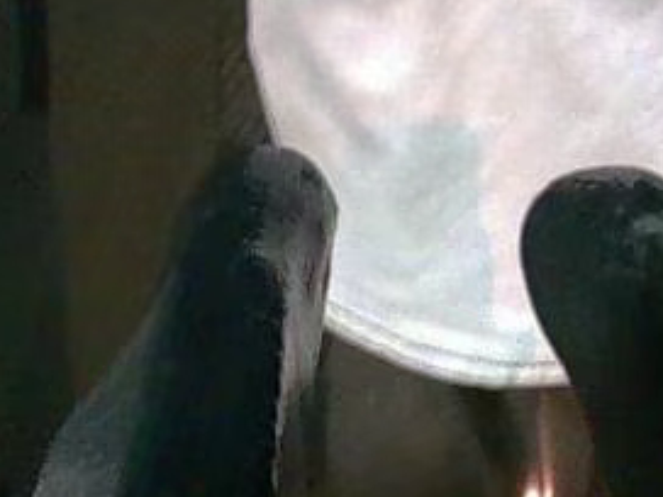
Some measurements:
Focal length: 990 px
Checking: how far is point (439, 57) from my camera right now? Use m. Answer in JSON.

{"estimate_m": 0.333}

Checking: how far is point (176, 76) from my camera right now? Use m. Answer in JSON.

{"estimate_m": 0.460}

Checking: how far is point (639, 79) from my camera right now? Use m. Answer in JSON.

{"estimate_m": 0.313}

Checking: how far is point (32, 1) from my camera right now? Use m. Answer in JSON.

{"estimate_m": 0.473}

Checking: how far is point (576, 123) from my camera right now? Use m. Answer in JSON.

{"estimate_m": 0.323}

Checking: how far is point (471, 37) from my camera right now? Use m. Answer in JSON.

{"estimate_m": 0.324}

